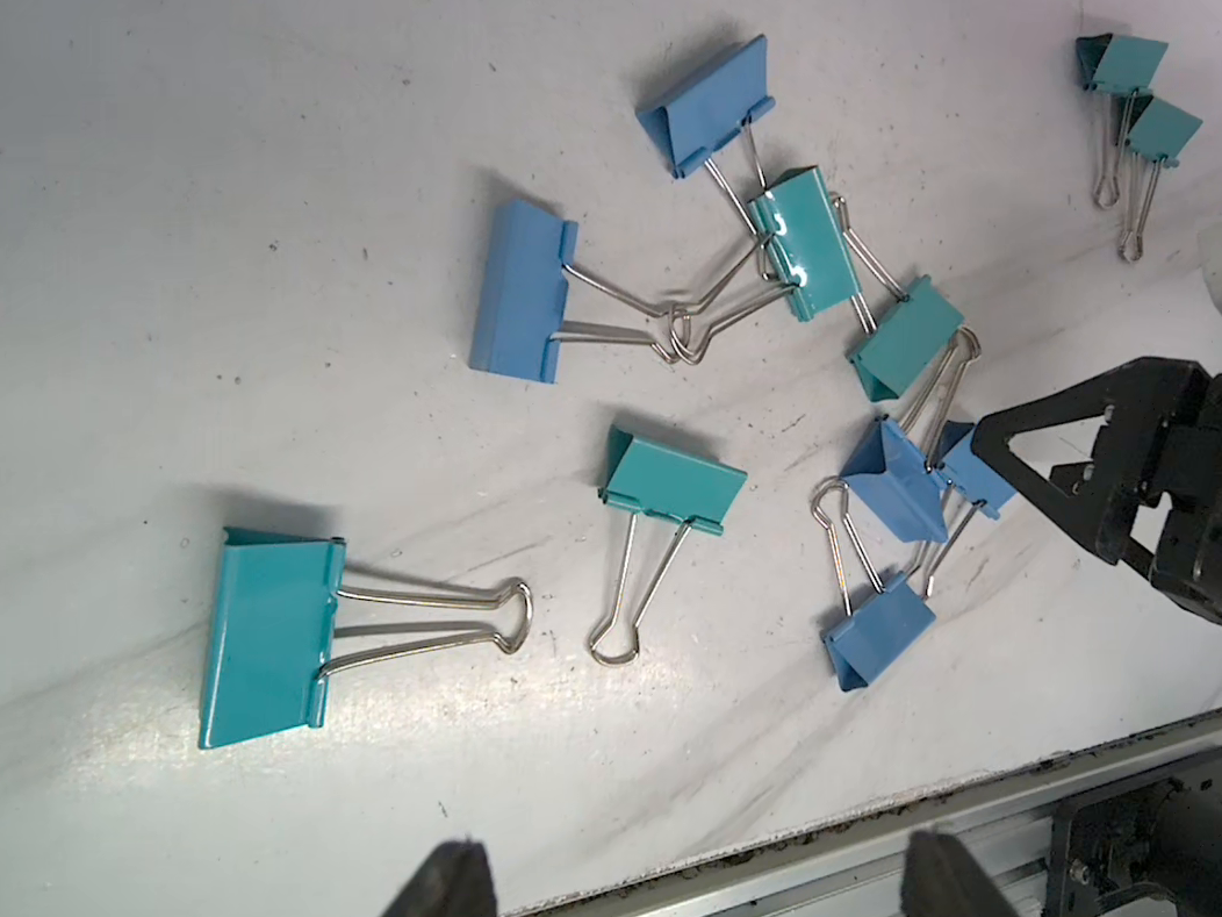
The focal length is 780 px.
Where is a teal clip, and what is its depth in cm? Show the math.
Position in the image: (812, 259)
Edge pixels: (779, 182), (834, 305)
Apparent size = √((834 − 779)² + (305 − 182)²) = 135 px
True size ≈ 5.1 cm
Depth = focal length × true size ÷ apparent size = 780 × 5.1 ÷ 135 = 29.5 cm
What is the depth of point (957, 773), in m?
0.40
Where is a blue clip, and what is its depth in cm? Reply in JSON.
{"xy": [719, 99], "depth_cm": 28.1}
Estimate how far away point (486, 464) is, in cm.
26.0
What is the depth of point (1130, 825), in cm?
46.9
